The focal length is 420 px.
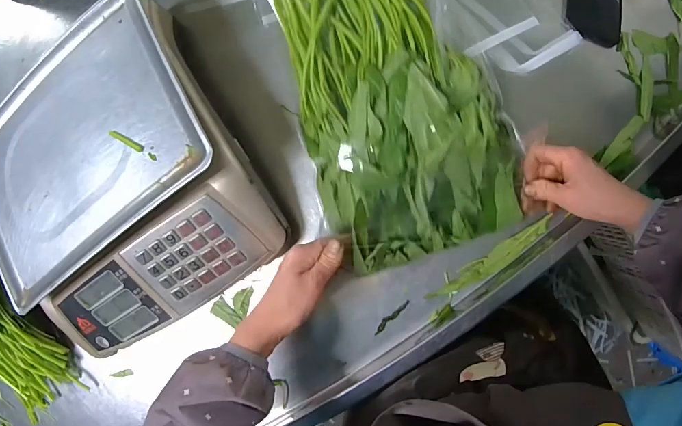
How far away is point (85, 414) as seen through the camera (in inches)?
20.26

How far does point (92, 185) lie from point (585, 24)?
1.056 meters

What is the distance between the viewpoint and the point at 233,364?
1.073 ft

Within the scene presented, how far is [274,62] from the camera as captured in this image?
0.456 meters

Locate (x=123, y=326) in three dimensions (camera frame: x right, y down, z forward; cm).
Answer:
(-26.8, 14.1, 45.3)

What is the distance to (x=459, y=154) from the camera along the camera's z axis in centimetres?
39.6

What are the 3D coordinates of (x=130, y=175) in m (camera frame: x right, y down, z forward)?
(-0.206, -0.035, 0.372)

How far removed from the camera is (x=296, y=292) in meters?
0.361

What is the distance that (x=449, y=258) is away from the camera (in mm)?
457

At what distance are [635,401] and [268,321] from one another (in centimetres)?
30.0

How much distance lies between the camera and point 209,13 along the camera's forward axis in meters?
0.482

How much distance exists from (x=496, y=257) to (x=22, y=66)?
0.767m

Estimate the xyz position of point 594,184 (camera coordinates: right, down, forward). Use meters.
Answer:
(0.232, -0.024, 0.335)

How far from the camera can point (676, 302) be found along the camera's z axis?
0.284 metres

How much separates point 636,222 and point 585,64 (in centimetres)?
190.2

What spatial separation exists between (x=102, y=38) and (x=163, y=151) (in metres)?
0.159

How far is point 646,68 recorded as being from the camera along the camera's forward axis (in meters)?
0.403

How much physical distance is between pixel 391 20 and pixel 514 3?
0.543ft
